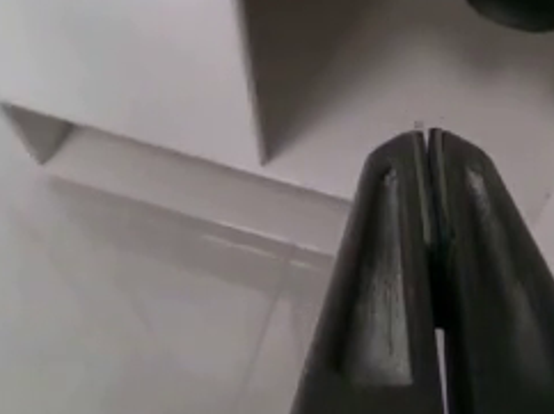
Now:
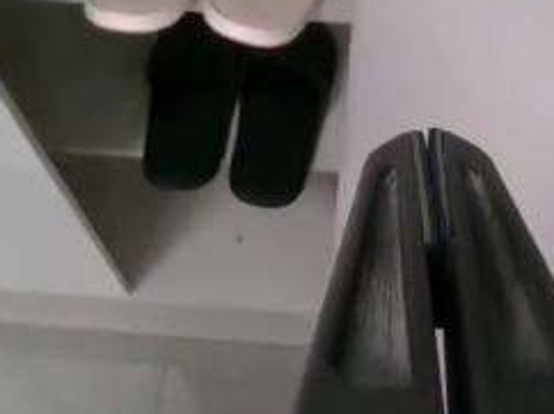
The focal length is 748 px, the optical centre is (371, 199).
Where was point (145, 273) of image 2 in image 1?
[292, 140]
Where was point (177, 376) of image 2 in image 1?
[295, 296]
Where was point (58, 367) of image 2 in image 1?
[160, 257]
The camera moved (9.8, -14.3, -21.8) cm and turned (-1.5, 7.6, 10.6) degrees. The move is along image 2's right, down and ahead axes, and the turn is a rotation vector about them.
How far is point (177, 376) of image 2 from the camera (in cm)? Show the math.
Same point in image 1: (295, 296)
Lens distortion: small
With the camera's turn undone = (295, 296) rotated by (1.5, -7.6, -10.6) degrees = (212, 300)
Parallax in y = 300 - 376 = -76 px
Pixels from centre = 300 - 199 = 101 px
Depth = (focal length * move down - pixels from centre * move ahead) / parallax = (748 * (-14.3) - 101 * (-21.8)) / (-76) = (-10696.4 - (-2201.8)) / (-76) = -8494.6 / (-76) = 111.8 cm
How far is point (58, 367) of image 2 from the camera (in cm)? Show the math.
Same point in image 1: (160, 257)
Lens distortion: small
With the camera's turn undone = (160, 257) rotated by (1.5, -7.6, -10.6) degrees = (63, 289)
Parallax in y = 289 - 367 = -78 px
Pixels from centre = 289 - 199 = 90 px
Depth = (focal length * move down - pixels from centre * move ahead) / parallax = (748 * (-14.3) - 90 * (-21.8)) / (-78) = (-10696.4 - (-1962)) / (-78) = -8734.4 / (-78) = 112.0 cm
